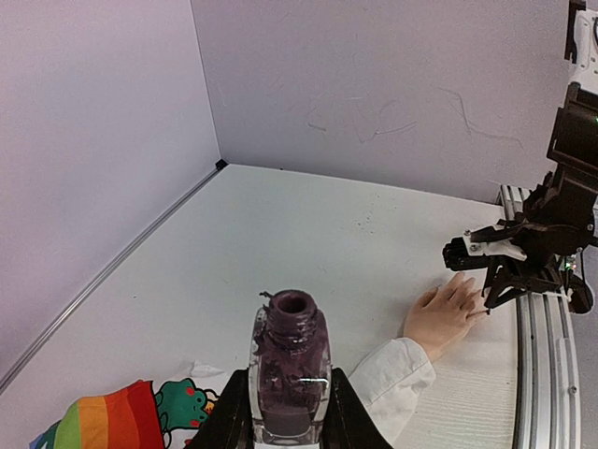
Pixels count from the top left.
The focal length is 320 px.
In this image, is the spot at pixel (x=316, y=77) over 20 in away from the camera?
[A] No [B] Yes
B

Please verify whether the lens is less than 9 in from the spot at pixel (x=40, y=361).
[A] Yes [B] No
B

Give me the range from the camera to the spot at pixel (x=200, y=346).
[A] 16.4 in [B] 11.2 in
A

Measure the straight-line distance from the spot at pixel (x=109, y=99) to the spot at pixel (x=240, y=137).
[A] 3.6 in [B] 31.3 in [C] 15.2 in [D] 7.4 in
C

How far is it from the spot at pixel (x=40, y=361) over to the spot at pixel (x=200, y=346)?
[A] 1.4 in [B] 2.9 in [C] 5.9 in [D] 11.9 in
D

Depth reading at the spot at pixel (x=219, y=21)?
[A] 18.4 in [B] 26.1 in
B

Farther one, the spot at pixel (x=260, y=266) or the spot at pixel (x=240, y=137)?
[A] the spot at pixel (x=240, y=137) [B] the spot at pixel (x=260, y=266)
A

